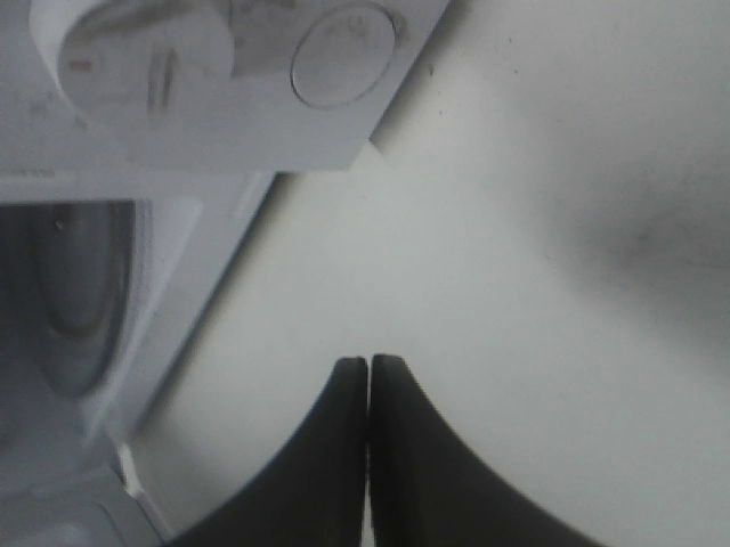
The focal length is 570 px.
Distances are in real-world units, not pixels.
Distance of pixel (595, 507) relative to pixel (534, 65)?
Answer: Approximately 13.4 centimeters.
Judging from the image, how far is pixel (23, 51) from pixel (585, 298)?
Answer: I'd say 15.4 centimeters.
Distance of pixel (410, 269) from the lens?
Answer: I'd say 21.7 centimeters.
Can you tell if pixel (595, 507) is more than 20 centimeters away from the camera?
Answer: no
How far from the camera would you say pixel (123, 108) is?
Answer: The camera is 12.3 centimeters from pixel (123, 108).
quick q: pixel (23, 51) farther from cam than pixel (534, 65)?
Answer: no
